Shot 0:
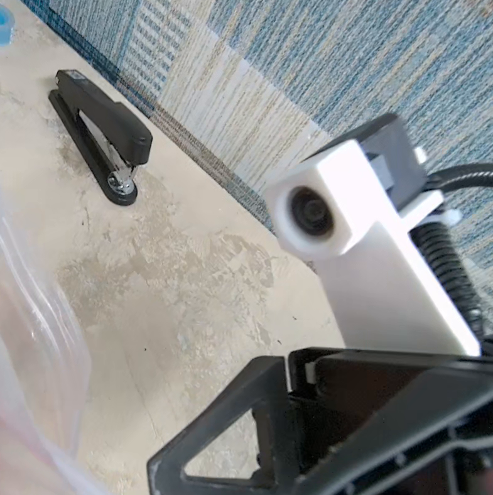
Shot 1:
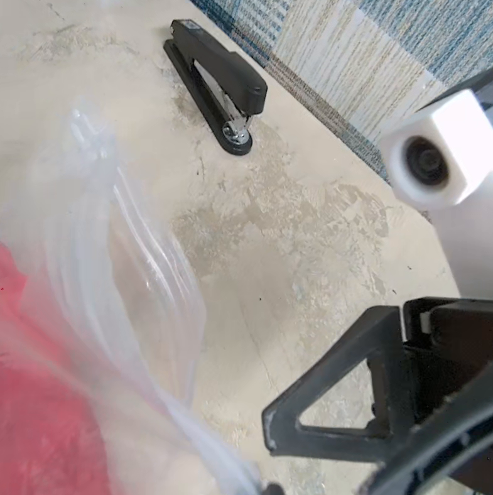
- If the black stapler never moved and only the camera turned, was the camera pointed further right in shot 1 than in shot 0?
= no
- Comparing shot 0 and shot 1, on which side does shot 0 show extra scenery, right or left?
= right
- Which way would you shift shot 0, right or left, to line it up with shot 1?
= right
